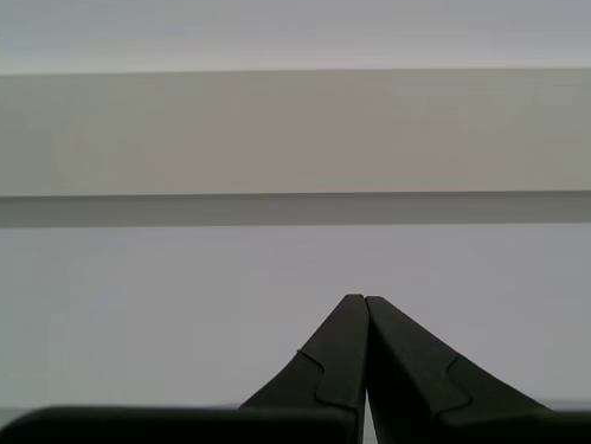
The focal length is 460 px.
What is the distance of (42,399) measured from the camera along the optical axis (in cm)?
41.6

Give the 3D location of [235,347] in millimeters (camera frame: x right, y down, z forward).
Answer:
(-52, 108, 396)

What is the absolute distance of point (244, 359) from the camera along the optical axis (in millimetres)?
395

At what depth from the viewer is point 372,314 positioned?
92 mm

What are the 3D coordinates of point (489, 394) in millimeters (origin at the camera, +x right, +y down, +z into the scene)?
(26, 23, 59)

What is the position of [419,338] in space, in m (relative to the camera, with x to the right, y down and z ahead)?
(0.022, 0.020, 0.079)

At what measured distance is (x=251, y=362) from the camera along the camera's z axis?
0.40m

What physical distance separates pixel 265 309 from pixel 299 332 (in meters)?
0.03

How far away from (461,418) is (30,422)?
0.04 metres

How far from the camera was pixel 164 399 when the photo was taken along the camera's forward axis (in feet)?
1.32

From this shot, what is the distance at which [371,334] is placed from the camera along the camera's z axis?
8.4 cm

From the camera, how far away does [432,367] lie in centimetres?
6.7

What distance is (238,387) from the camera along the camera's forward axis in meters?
0.40

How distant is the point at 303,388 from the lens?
61 millimetres
